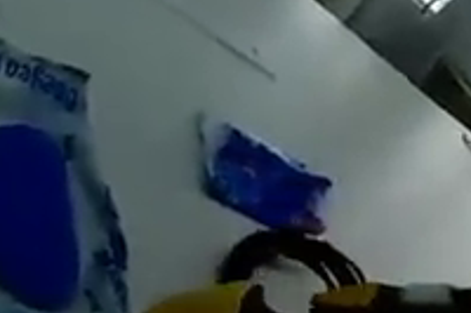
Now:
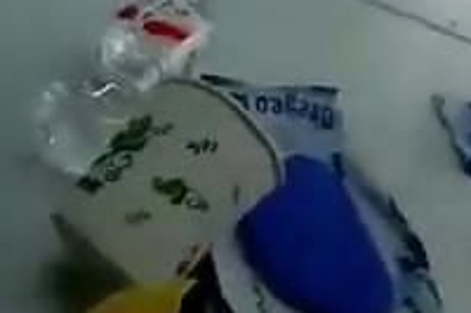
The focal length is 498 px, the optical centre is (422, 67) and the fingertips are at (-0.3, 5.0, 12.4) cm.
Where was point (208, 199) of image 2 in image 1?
out of view
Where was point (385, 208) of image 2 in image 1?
[99, 198]
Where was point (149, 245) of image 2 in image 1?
out of view
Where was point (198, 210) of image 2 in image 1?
out of view
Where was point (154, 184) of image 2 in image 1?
out of view
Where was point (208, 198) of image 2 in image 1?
out of view
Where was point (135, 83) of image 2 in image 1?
out of view
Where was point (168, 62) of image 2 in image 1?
out of view
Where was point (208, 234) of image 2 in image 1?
out of view
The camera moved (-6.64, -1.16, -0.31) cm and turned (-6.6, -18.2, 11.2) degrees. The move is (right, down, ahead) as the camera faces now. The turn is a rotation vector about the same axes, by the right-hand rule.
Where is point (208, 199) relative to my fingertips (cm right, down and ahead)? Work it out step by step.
In image 1: out of view, so can't triangulate
Depth ≈ 16.6 cm
Right of the camera ≈ -7.9 cm
Down from the camera ≈ 4.9 cm
From the fingertips = (right, down, depth) - fingertips = (-7.9, 4.9, 16.6) - (-0.3, 5.0, 12.4) = (-7.6, -0.1, 4.2) cm
Would the fingertips close on that exact spot? no
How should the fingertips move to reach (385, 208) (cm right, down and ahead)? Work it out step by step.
In image 1: (99, 198)
Lens distortion: too large to triangulate
Depth ≈ 29.7 cm
Right of the camera ≈ -2.3 cm
Down from the camera ≈ 8.7 cm
From the fingertips = (right, down, depth) - fingertips = (-2.3, 8.7, 29.7) - (-0.3, 5.0, 12.4) = (-2.0, 3.7, 17.3) cm
Would the fingertips close on that exact spot? no
